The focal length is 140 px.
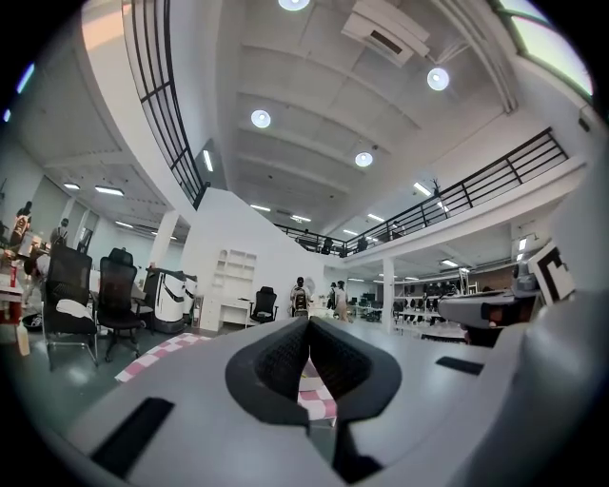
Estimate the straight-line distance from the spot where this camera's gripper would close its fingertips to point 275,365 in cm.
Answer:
5.4

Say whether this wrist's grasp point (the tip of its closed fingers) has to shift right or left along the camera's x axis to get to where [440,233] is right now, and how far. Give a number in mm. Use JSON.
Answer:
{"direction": "right", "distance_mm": 2979}

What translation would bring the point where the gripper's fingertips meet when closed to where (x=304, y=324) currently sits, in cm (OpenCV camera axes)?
(-0.9, 0.5, -1.2)

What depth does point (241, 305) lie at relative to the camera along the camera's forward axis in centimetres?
256.8

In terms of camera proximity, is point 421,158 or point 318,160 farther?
point 318,160

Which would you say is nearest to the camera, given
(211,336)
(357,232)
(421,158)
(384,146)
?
(211,336)

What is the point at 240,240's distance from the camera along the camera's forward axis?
10.276 ft

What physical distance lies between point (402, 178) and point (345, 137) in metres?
1.878

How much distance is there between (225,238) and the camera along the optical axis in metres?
3.072

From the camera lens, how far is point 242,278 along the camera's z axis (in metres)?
2.948

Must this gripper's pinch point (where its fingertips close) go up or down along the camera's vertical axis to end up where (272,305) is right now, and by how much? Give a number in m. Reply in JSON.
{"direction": "down", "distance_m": 1.203}

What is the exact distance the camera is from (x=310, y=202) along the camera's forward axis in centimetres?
532.5

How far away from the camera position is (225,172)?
3.761 m

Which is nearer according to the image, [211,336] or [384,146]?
[211,336]

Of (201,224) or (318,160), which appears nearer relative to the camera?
(201,224)

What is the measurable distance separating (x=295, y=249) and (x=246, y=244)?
1.123 metres

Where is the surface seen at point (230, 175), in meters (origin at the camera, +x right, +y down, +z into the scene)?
(-2.433, -2.237, 4.056)

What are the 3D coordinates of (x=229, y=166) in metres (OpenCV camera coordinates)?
(-2.353, -2.401, 3.802)

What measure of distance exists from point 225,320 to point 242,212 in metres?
2.421

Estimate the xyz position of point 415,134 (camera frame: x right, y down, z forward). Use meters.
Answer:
(2.812, -2.864, 2.644)

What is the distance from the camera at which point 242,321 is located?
8.524ft

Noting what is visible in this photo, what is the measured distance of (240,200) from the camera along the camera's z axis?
3370mm

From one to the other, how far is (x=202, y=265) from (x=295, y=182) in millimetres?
3676

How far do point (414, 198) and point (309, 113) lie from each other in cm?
394.6

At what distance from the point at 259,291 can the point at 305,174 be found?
12.020 ft

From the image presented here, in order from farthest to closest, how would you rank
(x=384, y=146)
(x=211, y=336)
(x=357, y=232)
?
1. (x=357, y=232)
2. (x=384, y=146)
3. (x=211, y=336)

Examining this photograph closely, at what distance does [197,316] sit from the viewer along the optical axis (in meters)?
2.039
